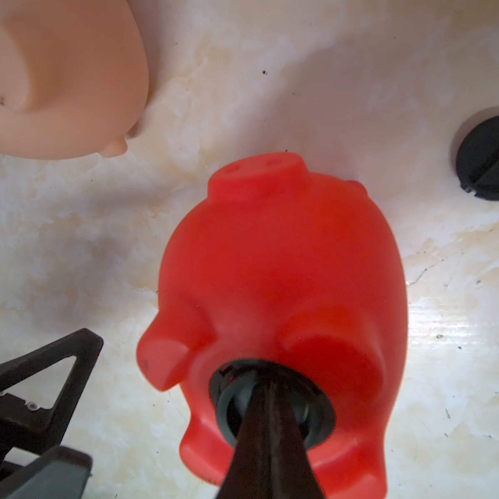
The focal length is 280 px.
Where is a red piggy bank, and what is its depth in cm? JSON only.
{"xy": [281, 283], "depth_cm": 8.3}
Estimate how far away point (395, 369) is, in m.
0.089
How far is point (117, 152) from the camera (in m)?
0.177
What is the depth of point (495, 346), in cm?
15.9
